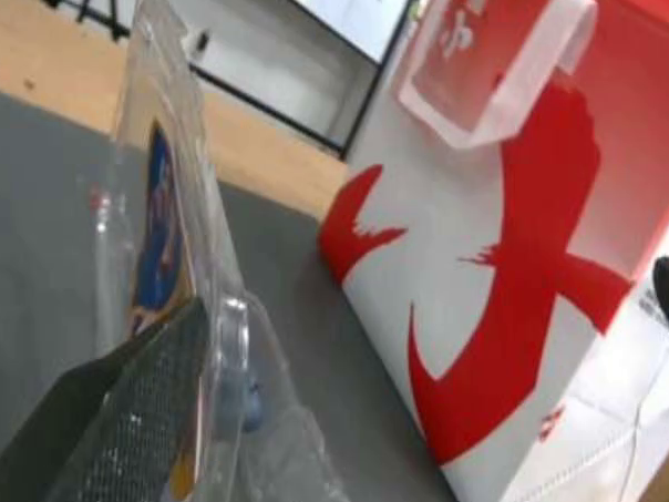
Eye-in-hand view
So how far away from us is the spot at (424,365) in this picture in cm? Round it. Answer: Close to 40 cm.
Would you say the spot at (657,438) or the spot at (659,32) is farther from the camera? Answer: The spot at (657,438) lies farther out.
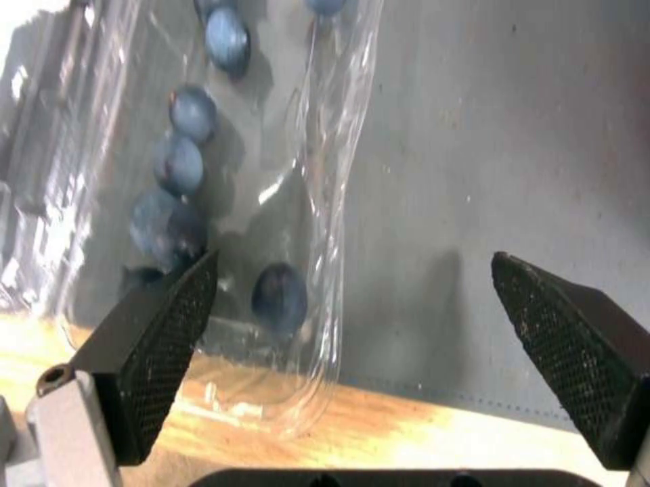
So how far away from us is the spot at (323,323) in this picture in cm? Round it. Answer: Close to 14 cm.
